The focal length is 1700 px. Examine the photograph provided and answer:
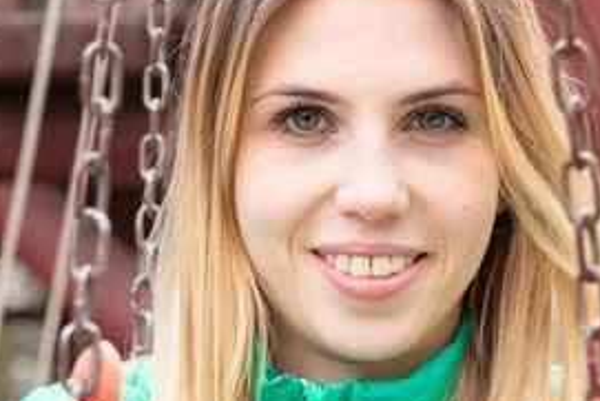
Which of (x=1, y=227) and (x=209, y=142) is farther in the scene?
(x=1, y=227)

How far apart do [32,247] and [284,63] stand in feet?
5.03

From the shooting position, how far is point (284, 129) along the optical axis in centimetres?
162

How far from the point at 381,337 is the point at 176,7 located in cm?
175

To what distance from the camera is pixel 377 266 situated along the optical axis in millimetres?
1549

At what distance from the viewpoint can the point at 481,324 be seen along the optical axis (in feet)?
5.63

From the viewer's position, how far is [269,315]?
5.74 feet

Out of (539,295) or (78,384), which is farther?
(539,295)

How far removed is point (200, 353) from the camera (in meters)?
1.72

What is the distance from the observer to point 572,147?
46.9 inches

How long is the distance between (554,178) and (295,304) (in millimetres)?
278

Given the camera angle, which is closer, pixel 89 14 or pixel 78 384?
pixel 78 384

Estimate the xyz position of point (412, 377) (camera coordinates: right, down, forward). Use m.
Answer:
(0.11, 0.17, 1.63)

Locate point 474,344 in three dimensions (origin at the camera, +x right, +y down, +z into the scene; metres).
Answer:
(0.17, 0.14, 1.71)

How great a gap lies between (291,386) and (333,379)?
0.08m

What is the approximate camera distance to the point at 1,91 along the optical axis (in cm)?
305

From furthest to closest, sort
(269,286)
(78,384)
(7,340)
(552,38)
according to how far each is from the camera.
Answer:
(7,340)
(552,38)
(269,286)
(78,384)

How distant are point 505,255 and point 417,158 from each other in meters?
0.22

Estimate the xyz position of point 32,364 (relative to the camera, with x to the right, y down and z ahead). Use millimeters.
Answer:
(-1529, 936, 9636)

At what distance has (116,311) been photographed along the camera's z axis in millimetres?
3000

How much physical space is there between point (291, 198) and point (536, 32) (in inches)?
11.8

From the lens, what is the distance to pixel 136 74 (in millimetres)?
2975

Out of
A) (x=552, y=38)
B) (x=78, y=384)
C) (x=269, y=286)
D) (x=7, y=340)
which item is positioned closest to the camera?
(x=78, y=384)
